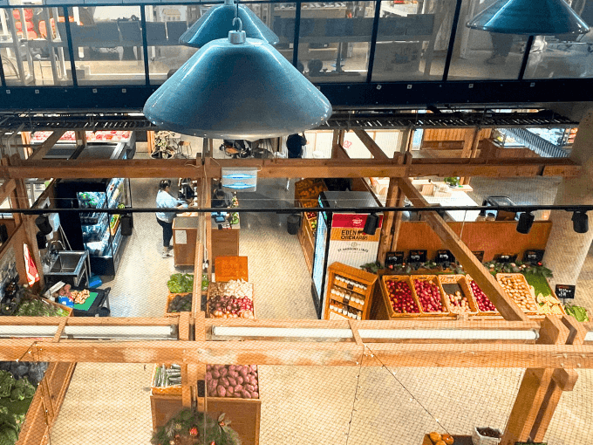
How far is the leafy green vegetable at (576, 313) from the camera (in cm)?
769.1
